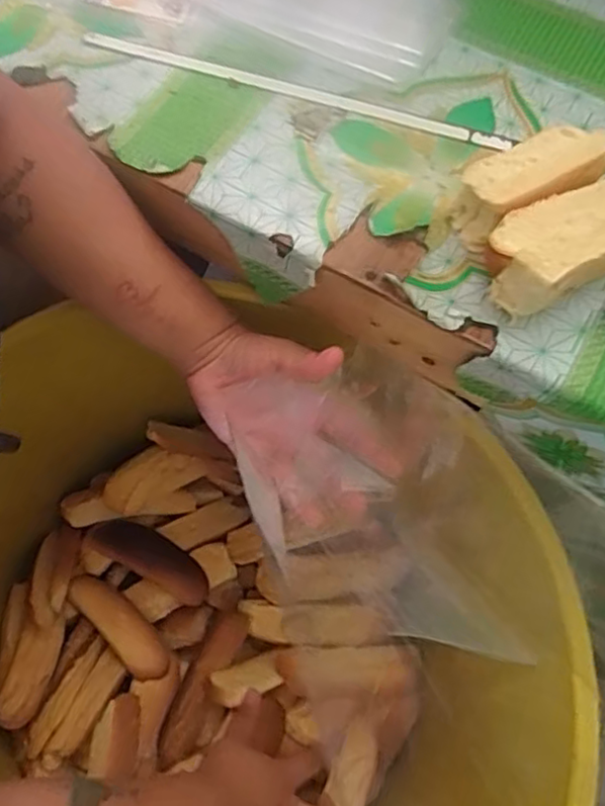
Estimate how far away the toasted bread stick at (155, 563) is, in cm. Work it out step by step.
Endpoints: (96, 525), (208, 595)
Actual size ≈ 12.6 cm
Size in the image = √((208 − 96)² + (595 − 525)²) = 132 px
Focal length ≈ 660 px
Distance = focal length × actual size ÷ size in the image = 660 × 12.6 ÷ 132 = 63.0 cm
